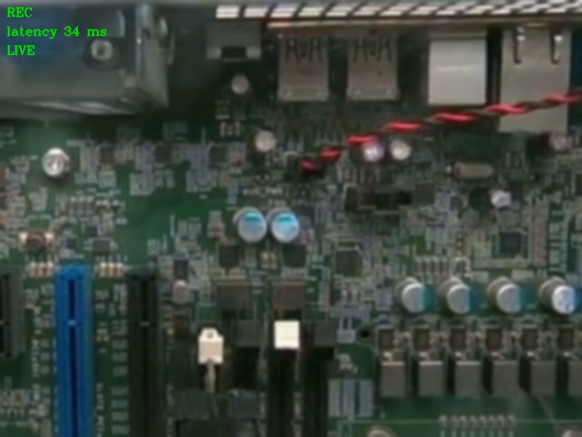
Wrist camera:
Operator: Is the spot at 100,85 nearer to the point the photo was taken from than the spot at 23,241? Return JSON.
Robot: {"estimate": true}
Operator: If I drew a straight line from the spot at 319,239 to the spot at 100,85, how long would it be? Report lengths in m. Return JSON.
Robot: {"estimate_m": 0.124}
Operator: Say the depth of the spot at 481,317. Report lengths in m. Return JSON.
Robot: {"estimate_m": 0.223}
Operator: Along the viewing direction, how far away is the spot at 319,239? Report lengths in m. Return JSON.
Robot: {"estimate_m": 0.215}
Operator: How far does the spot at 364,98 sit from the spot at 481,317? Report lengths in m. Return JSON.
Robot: {"estimate_m": 0.074}
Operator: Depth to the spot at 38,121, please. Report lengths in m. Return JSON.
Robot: {"estimate_m": 0.200}
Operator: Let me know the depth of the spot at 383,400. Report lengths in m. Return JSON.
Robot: {"estimate_m": 0.223}
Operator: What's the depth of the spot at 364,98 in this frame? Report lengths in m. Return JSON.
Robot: {"estimate_m": 0.197}
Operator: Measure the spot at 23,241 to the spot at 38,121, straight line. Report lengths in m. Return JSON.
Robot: {"estimate_m": 0.035}
